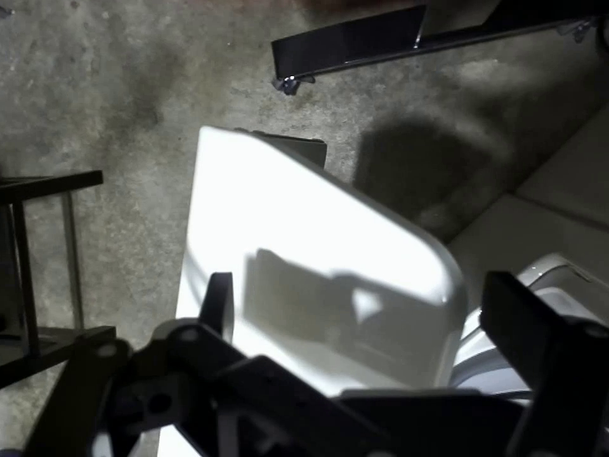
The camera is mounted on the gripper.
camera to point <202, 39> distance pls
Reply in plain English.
I'd estimate 41.1 inches.
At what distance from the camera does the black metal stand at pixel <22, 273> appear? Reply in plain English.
Around 37.1 inches.
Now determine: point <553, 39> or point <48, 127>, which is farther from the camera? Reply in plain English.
Point <48, 127> is the more distant one.
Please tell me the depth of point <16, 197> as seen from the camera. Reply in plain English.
It's about 35.6 inches away.
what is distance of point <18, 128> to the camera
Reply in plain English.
It's roughly 45.5 inches from the lens.
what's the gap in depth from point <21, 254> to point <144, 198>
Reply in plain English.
by 7.4 inches
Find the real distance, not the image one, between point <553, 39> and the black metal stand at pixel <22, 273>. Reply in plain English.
45.8 inches or so.
